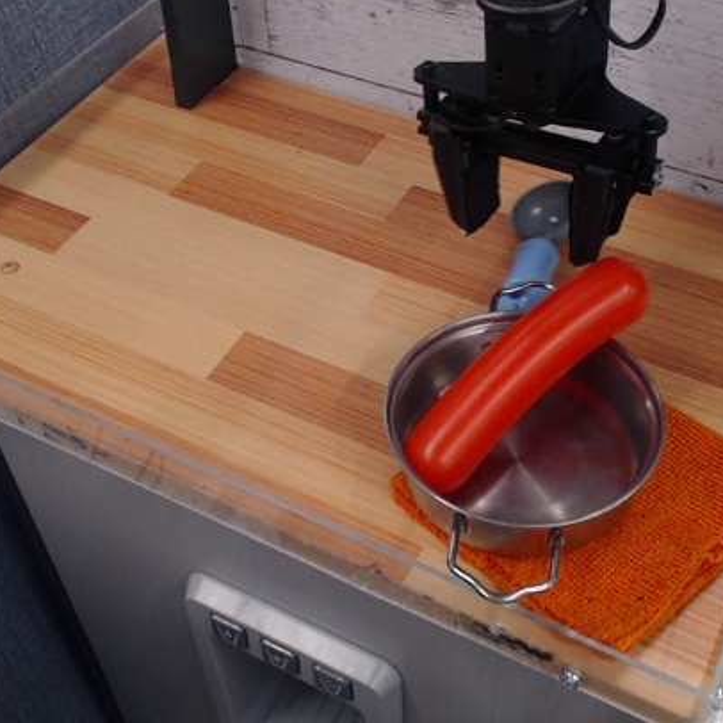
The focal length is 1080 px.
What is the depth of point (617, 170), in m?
0.39
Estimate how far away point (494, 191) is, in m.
0.46
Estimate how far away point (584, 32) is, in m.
0.39
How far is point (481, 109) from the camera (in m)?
0.43
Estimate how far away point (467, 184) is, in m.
0.44
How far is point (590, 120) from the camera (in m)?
0.39
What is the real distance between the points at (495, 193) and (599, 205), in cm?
7.0
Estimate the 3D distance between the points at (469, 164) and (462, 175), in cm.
0.6
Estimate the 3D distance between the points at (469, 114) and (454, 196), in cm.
3.4
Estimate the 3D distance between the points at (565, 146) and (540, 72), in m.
0.04
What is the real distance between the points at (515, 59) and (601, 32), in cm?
4.1
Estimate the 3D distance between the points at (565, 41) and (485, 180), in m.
0.08
